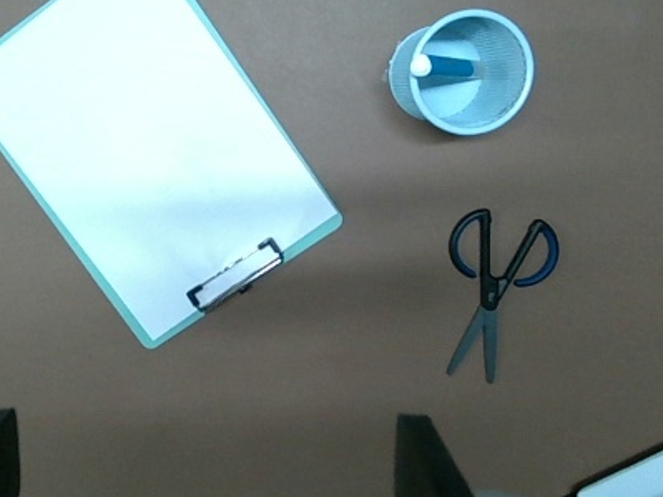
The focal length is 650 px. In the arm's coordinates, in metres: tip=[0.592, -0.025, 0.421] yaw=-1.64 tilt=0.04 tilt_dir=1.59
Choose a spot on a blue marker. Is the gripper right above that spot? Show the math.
Blue marker: pixel (444, 65)
Where the gripper would land: (257, 206)
Error right in the picture: about 0.142 m
Error up in the picture: about 0.116 m
Picture right, in the arm's axes = (cos(yaw), sin(yaw)) = (cos(-1.64), sin(-1.64)) = (-0.069, -0.998)
Picture up, in the arm's axes = (-sin(yaw), cos(yaw)) = (0.998, -0.069)
Move = error right * picture right + error up * picture up = 0.142 * (-0.069, -0.998) + 0.116 * (0.998, -0.069) = (0.106, -0.150) m
Target = tip + move = (0.592, -0.025) + (0.106, -0.150) = (0.698, -0.175) m
Length of the move = sqrt(0.106^2 + (-0.150)^2) = 0.184 m
Lined up (within 0.02 m)? 0.184 >= 0.02, so no
